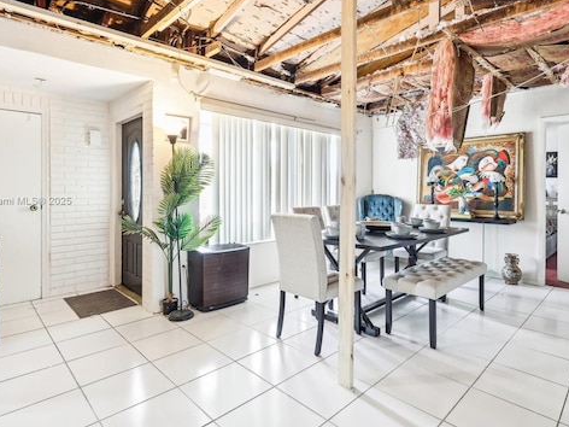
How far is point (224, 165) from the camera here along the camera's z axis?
4070mm

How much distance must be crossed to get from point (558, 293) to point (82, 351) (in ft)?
16.3

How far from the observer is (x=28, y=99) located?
12.5ft

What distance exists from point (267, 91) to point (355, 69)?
249 cm

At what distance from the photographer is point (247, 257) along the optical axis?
3.85m

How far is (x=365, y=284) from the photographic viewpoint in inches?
172

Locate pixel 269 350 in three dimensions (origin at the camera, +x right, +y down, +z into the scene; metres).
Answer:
(-0.11, 1.07, 2.71)

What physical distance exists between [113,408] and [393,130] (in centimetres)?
530

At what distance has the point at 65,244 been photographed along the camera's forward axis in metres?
4.12

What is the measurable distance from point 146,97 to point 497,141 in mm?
4484

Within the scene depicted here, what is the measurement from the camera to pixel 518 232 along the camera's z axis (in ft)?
14.5

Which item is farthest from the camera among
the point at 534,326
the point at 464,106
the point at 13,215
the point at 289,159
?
the point at 289,159

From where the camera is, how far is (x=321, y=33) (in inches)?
131

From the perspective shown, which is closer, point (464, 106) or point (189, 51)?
point (464, 106)

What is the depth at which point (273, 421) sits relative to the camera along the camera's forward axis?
6.24 ft

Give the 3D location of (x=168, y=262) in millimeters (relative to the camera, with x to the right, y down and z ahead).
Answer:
(-1170, 487, 3535)

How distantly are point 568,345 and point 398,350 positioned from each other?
1.38 metres

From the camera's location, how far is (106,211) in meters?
4.41

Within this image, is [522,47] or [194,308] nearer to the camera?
[522,47]

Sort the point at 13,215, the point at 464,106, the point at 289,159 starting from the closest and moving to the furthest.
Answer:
the point at 464,106 < the point at 13,215 < the point at 289,159

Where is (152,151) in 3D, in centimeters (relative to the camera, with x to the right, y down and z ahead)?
(-131, -63, 345)

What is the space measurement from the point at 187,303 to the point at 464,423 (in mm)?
2736

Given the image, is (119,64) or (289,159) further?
(289,159)
